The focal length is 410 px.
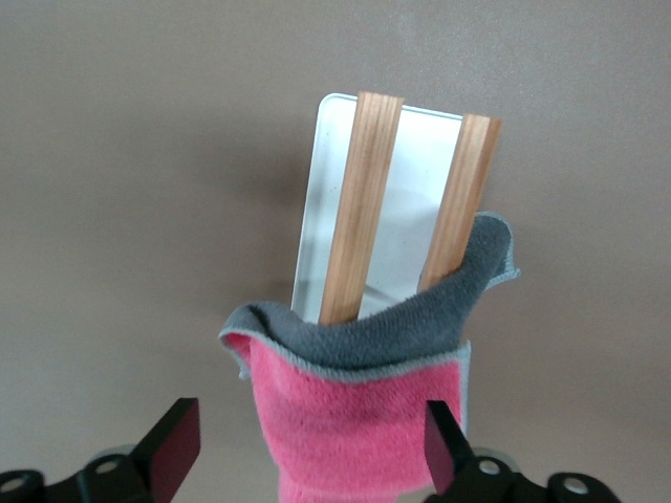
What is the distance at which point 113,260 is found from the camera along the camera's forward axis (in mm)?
296

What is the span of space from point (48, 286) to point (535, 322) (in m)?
0.36

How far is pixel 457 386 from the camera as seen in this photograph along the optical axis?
16.8cm

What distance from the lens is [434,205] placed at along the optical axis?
258 mm

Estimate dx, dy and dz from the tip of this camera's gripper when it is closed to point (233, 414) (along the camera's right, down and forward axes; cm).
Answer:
(-7.7, 6.9, 17.1)

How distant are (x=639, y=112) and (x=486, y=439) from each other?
252 mm

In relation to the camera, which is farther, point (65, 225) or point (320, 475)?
point (65, 225)

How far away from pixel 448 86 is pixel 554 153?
77mm

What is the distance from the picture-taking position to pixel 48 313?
0.32 meters

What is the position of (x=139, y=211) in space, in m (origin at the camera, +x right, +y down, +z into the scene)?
(-0.138, -0.031, 0.280)

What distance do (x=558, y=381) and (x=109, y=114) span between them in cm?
36.3

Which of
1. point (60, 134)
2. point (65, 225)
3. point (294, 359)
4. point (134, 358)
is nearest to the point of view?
point (294, 359)

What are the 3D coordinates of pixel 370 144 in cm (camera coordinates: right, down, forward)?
(1.0, -3.5, 12.6)

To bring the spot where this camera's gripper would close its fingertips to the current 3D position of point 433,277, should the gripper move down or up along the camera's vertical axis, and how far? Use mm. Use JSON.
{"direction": "up", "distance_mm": 53}

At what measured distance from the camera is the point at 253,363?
0.18 metres

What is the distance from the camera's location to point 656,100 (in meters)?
0.23

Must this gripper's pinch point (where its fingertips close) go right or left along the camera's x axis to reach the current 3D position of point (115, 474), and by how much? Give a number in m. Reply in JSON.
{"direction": "left", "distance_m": 0.046}

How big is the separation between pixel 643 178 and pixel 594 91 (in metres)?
0.06

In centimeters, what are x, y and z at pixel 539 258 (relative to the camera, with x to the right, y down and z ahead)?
(13.3, 0.2, 26.8)

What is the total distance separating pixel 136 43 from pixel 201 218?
0.368 feet

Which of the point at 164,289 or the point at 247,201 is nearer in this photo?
the point at 247,201

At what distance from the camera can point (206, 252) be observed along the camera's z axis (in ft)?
0.94

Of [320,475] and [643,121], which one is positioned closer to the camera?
[320,475]

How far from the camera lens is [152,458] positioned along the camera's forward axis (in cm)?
11.4

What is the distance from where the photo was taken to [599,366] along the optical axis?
0.956ft

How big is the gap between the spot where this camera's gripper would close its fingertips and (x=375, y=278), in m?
0.13

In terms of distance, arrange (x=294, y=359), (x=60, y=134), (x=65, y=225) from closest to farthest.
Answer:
(x=294, y=359) → (x=60, y=134) → (x=65, y=225)
